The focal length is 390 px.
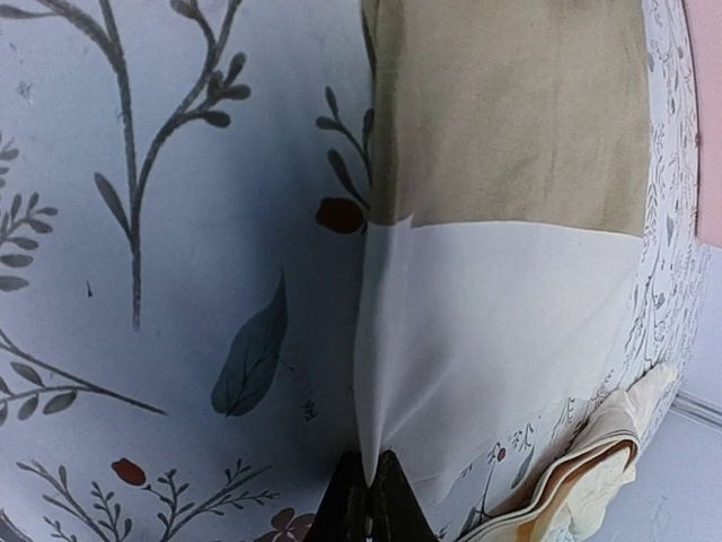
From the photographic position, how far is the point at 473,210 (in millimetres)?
95

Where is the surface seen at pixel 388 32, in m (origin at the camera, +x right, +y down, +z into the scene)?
(0.005, -0.049, 0.070)

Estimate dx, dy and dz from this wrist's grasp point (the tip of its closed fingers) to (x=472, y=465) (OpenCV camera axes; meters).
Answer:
(0.040, 0.023, 0.036)

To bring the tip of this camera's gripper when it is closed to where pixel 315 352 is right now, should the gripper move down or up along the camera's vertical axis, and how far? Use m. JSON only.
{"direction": "up", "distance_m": 0.034}

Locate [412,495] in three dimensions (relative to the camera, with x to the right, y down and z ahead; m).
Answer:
(0.010, 0.047, 0.070)

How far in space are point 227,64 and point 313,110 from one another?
1.8 centimetres

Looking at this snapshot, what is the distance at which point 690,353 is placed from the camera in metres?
0.507

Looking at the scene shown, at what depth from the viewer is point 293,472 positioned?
84 millimetres

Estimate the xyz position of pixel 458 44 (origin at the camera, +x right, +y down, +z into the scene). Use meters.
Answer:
(0.023, -0.053, 0.079)

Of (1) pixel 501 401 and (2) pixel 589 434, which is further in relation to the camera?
(2) pixel 589 434

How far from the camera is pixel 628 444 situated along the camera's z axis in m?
0.165

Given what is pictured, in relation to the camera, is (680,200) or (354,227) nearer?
(354,227)

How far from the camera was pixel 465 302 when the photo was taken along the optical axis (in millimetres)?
102

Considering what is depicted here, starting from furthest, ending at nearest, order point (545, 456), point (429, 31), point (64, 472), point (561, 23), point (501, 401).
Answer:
point (545, 456), point (501, 401), point (561, 23), point (429, 31), point (64, 472)

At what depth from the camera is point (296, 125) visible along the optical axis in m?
0.066

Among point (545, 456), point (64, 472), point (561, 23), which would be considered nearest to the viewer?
point (64, 472)

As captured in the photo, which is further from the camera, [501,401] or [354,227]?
[501,401]

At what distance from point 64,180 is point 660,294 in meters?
0.338

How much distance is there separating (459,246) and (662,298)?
26.7 centimetres

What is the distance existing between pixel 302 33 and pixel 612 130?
5.09 inches

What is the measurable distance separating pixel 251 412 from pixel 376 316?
0.114 feet

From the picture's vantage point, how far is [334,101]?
0.069 metres

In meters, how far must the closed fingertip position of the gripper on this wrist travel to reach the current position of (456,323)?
0.045

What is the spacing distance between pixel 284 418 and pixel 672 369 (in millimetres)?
411

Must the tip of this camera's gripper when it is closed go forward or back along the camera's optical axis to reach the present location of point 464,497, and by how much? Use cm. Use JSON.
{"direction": "forward", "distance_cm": 4.1}

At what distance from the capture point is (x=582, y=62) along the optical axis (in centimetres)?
10.7

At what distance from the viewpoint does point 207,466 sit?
0.235 feet
